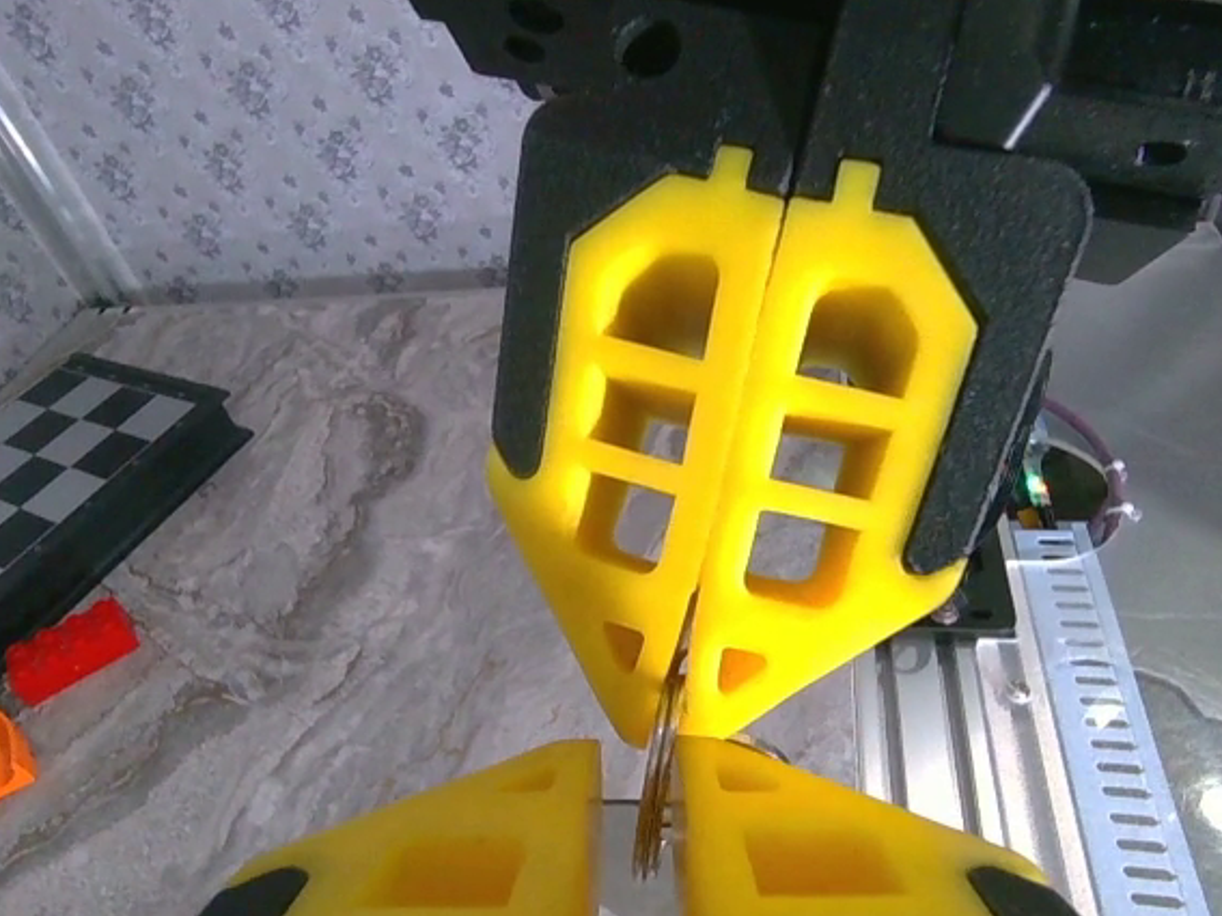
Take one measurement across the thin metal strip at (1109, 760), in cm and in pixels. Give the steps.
Physical span ≈ 4.1 cm
Edge pixels: (1070, 773), (1155, 746)
Span in the image = √((1155 − 1070)² + (773 − 746)²) = 89 px
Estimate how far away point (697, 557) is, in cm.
8.9
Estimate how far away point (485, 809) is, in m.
0.074
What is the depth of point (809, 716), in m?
0.407
